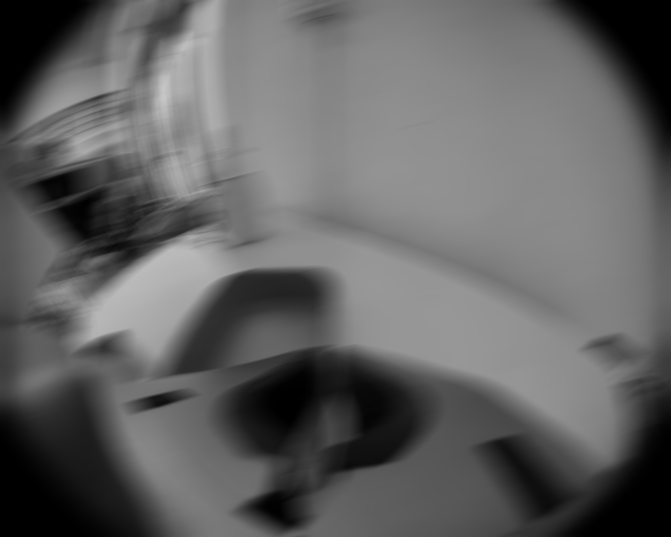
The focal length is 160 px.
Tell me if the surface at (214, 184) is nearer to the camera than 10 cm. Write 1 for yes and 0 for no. 0
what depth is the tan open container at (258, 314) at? About 15.9 cm.
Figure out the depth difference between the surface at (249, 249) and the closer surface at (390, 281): About 6.6 cm.
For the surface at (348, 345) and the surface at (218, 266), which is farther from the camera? The surface at (218, 266).
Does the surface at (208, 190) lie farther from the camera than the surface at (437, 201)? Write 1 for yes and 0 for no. 0
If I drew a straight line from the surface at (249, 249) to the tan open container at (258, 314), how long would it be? About 16.1 cm.
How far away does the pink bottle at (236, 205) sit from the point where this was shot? About 22.9 cm.
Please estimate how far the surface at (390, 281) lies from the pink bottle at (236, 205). About 26.9 cm.
